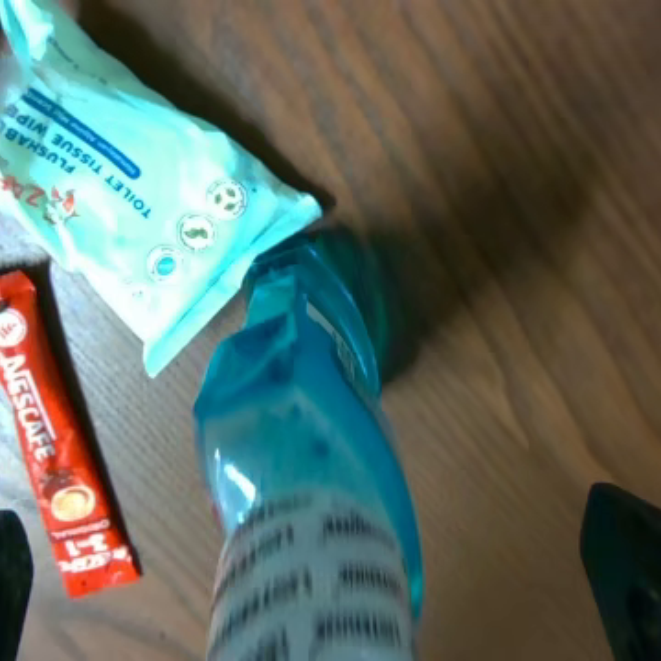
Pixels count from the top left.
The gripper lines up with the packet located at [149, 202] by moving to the left.
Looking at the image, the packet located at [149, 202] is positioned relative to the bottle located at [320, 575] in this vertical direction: up.
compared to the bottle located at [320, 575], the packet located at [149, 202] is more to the left in this shot.
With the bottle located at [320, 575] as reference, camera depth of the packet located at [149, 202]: farther.
